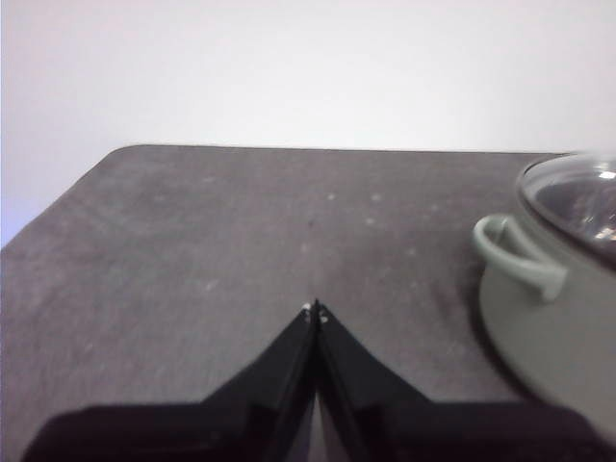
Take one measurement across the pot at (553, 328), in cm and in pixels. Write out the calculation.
Real span ≈ 19.0 cm
Opposite edges: (543, 162), (543, 399)
Span in pixels = 399 − 162 = 237 px
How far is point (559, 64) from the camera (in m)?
0.702
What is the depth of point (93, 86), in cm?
72.1
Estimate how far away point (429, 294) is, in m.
0.434
